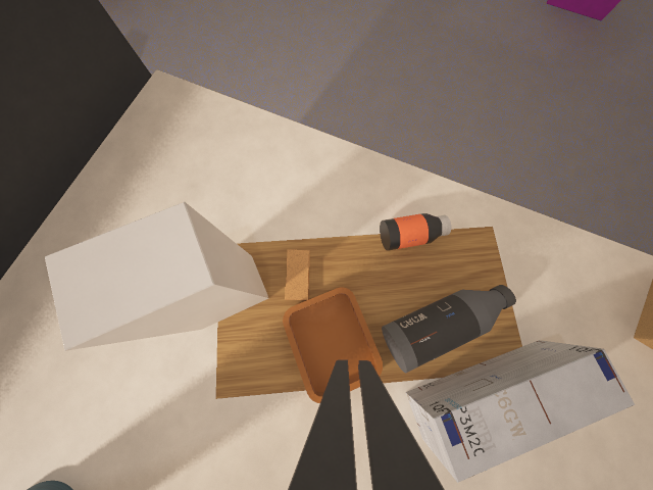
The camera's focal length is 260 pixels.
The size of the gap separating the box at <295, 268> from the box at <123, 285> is 0.024 m.
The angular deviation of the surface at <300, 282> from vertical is 90 deg.
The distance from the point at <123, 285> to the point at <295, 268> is 0.214 m.
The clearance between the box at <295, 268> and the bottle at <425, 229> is 0.111 m.
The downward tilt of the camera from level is 76 deg.
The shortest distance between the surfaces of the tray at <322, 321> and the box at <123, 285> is 0.033 m.
